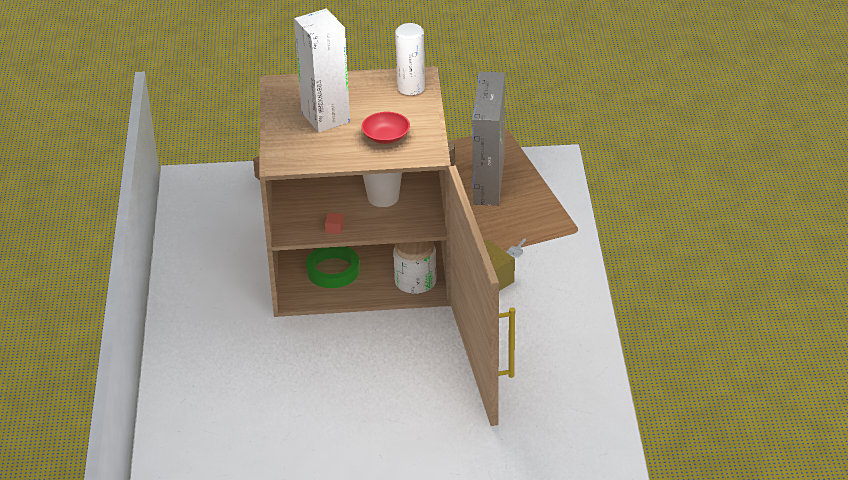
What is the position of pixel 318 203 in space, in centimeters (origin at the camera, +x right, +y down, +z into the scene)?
(-20.1, -7.0, 338.9)

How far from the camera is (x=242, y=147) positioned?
531.7 cm

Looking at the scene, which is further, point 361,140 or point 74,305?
point 74,305

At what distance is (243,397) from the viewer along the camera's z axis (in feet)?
10.61

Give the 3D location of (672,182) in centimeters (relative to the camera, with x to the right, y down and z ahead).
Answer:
(71.8, -16.6, 513.8)

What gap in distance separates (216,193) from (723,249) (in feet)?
5.71

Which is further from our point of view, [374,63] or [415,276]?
[374,63]

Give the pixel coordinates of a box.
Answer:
[488,138]

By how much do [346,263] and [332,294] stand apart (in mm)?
95

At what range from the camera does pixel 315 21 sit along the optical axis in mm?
3194

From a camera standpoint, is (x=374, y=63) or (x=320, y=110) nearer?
(x=320, y=110)

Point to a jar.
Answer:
[415,266]

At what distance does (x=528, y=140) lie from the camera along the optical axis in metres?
5.31

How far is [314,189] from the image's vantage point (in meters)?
3.42

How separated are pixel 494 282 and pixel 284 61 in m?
2.85

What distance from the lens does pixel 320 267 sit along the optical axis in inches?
137.68

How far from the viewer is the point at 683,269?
483.8 cm

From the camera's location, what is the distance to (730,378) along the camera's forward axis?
177.39 inches

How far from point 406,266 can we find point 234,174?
1.823 ft
